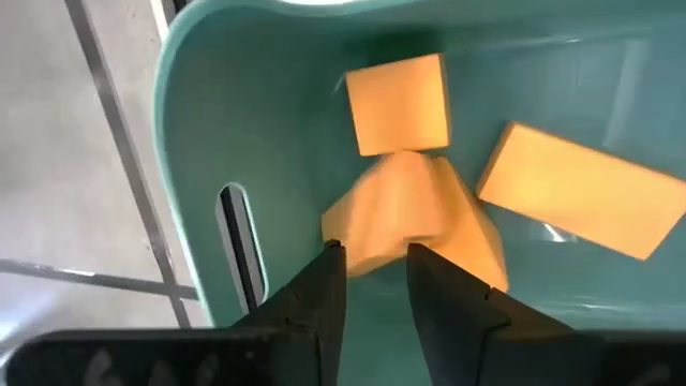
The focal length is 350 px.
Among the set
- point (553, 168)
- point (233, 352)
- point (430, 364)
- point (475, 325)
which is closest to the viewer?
point (233, 352)

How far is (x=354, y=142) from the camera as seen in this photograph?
15.4cm

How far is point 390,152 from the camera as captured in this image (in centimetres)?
13.3

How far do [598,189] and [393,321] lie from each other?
0.320ft

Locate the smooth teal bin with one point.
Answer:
(193,161)

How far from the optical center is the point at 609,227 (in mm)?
129

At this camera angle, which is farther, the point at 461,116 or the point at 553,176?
the point at 461,116

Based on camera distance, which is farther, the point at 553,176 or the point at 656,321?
the point at 656,321

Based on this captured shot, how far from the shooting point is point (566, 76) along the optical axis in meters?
0.129

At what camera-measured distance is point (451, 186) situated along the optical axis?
0.442ft

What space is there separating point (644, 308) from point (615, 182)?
0.074m

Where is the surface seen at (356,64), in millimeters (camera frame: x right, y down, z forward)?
(4, -55, 144)

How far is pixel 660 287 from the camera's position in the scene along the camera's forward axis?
0.147m

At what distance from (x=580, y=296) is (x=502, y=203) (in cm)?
6.9

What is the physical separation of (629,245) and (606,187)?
0.028m

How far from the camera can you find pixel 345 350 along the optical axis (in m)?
0.142

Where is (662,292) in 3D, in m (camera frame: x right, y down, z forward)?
(0.135, 0.041, 0.147)

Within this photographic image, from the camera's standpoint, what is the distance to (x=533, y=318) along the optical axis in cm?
6.1
